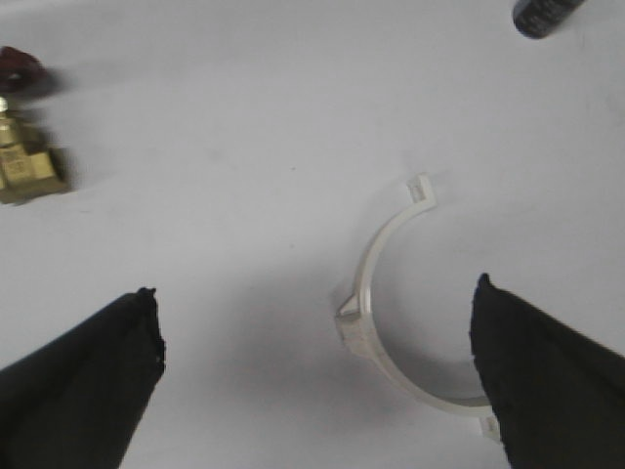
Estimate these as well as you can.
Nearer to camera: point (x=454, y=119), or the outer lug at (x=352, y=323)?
outer lug at (x=352, y=323)
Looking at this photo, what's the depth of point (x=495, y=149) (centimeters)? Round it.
31
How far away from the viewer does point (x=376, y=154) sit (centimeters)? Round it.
30
